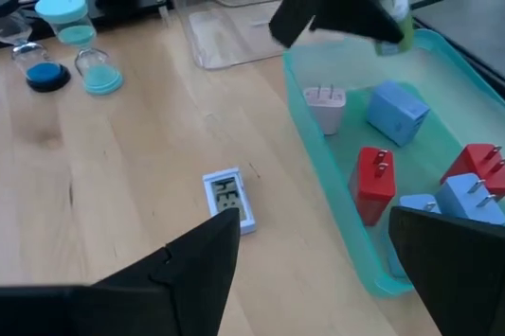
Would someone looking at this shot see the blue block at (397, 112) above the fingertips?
Yes
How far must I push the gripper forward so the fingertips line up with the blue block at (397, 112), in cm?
21.4 centimeters
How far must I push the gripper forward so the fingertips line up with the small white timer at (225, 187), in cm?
16.6 centimeters
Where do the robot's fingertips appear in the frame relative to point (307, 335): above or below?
Above
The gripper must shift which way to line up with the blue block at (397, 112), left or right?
Right
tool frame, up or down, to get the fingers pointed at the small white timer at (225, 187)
Down
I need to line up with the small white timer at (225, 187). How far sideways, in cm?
Left by 7.2 centimeters
